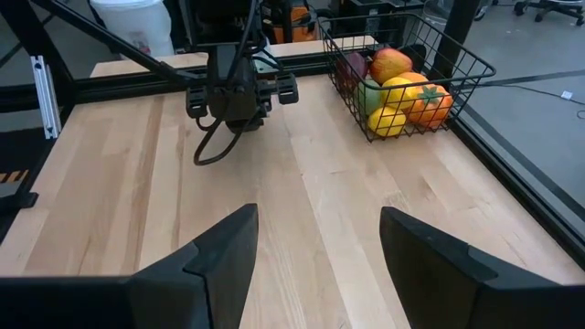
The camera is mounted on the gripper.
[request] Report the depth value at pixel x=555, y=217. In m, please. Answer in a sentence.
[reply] Pixel x=555, y=217 is at a depth of 0.393m.
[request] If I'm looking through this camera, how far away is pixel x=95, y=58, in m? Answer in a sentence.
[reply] Pixel x=95, y=58 appears at a camera distance of 2.631m.
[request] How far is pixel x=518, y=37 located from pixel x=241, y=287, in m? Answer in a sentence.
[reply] Measured in 3D, the distance from pixel x=518, y=37 to pixel x=241, y=287 is 3.839m.
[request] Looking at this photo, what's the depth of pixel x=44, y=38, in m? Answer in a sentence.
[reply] In this image, the depth of pixel x=44, y=38 is roughly 0.536m.
